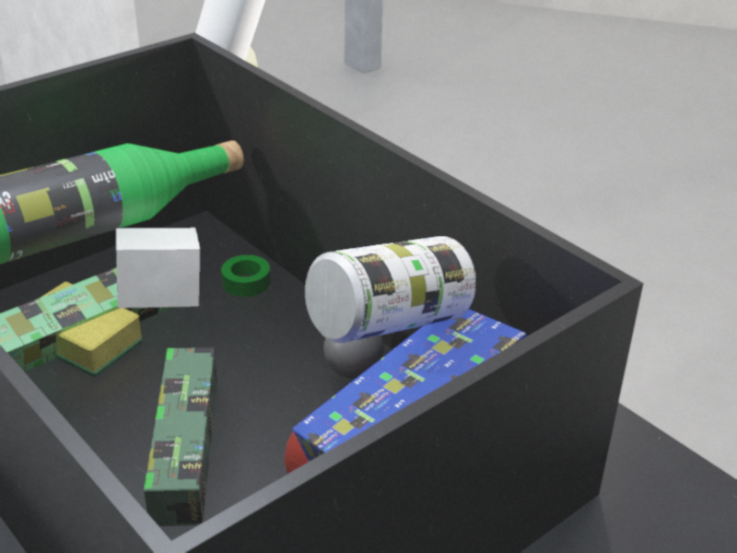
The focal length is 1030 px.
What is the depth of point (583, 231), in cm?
245.5
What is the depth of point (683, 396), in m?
1.980
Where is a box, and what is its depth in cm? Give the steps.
Position in the image: (181, 439)
Opposite edges: (153, 433), (211, 439)
Span in pixels = √((211 - 153)² + (439 - 433)²) = 58 px
Actual span ≈ 4.9 cm
Distance from the camera = focal length × actual span / span in pixels = 1030 × 4.9 / 58 = 87.0 cm
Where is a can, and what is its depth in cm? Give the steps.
Position in the image: (389, 288)
Opposite edges: (307, 303), (473, 268)
Span in pixels = √((473 - 307)² + (303 - 268)²) = 170 px
Actual span ≈ 13.2 cm
Distance from the camera = focal length × actual span / span in pixels = 1030 × 13.2 / 170 = 80.0 cm
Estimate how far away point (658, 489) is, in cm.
88.1
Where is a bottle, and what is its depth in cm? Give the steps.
Position in the image: (98, 193)
Opposite edges: (103, 149), (126, 225)
Span in pixels = √((126 - 103)² + (225 - 149)²) = 79 px
Actual span ≈ 7.4 cm
Distance from the camera = focal length × actual span / span in pixels = 1030 × 7.4 / 79 = 96.5 cm
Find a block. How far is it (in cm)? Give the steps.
Position in the image: (157, 267)
Opposite edges: (117, 268), (198, 268)
Span in pixels = 198 - 117 = 81 px
Actual span ≈ 7.4 cm
Distance from the camera = focal length × actual span / span in pixels = 1030 × 7.4 / 81 = 94.1 cm
